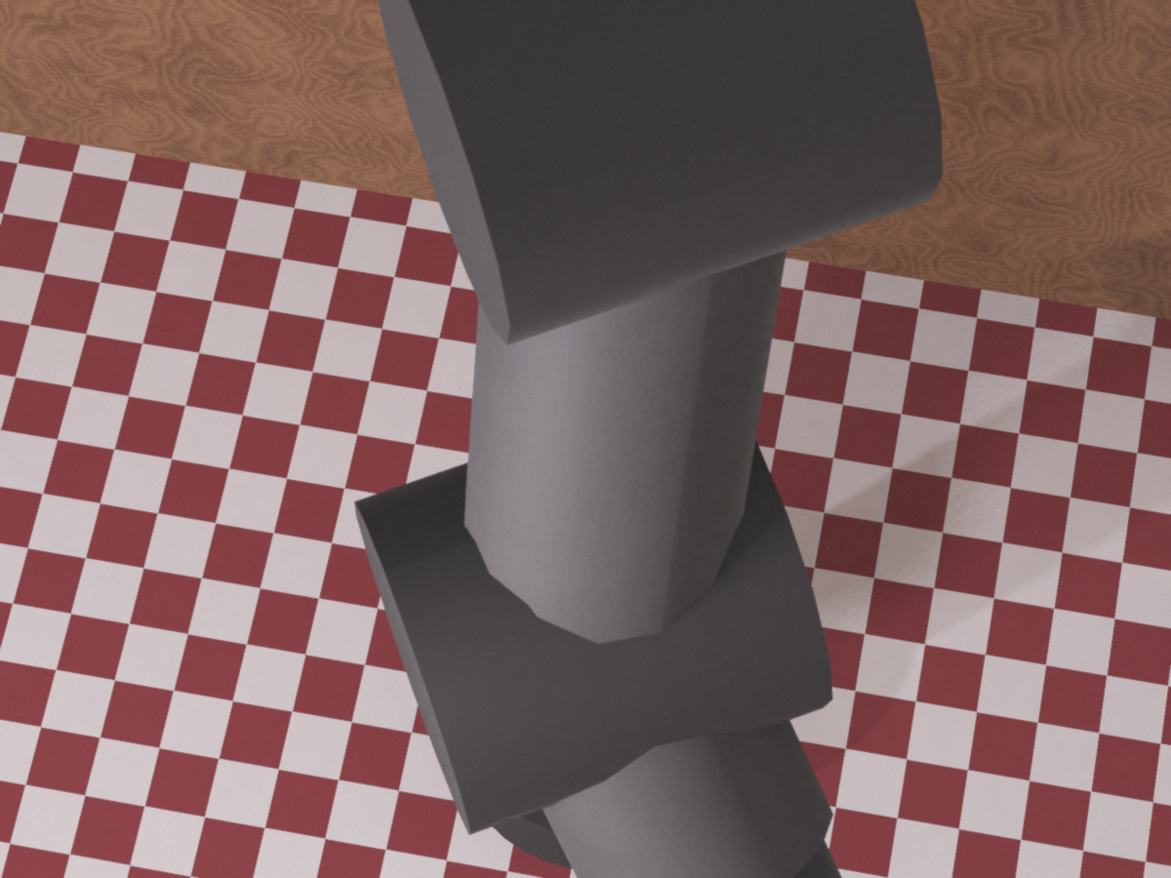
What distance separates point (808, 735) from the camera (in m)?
1.22

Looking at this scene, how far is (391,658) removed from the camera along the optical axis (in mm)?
1233

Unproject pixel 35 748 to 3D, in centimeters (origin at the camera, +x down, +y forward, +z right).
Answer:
(11.6, 122.2, -20.6)

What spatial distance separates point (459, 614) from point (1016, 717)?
22.04 inches

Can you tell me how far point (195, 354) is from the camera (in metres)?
1.28

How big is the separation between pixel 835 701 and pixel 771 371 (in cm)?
13.7

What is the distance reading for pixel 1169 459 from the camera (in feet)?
4.12

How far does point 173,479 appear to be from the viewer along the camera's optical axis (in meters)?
1.26

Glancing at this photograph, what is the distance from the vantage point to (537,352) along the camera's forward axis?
25.21 inches

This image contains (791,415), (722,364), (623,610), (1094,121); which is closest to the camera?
(722,364)

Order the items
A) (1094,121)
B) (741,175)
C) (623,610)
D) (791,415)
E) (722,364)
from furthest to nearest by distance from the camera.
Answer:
(791,415)
(1094,121)
(623,610)
(722,364)
(741,175)

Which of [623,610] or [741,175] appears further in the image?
[623,610]

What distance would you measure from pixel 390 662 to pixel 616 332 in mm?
619

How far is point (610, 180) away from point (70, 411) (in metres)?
0.72

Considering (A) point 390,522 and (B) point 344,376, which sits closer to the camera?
(A) point 390,522

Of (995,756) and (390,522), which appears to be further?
(995,756)

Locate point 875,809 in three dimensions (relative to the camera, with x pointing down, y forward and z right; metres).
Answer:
(0.137, 1.205, 0.107)

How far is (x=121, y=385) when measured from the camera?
127.8cm

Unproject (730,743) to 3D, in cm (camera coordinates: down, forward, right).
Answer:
(6.7, 72.2, 3.2)

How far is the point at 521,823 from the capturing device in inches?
46.15

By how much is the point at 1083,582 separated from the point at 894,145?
2.180 ft

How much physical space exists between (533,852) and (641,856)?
1.543ft

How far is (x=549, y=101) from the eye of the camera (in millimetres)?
576
